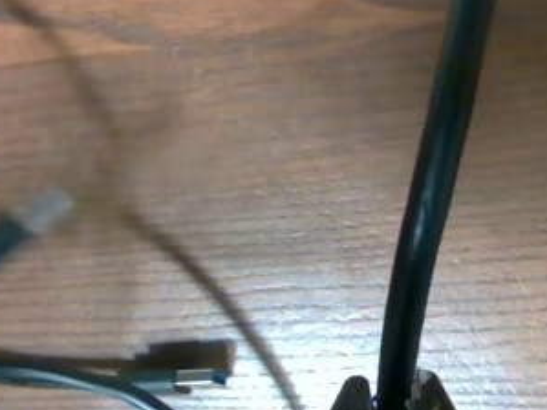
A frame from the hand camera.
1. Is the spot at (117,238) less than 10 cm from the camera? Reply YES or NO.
NO
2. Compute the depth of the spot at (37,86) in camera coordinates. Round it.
around 22 cm
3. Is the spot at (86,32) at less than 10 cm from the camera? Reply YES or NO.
NO
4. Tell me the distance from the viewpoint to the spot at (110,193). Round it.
around 21 cm
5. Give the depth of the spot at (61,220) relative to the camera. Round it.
around 22 cm
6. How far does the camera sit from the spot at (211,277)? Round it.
around 20 cm
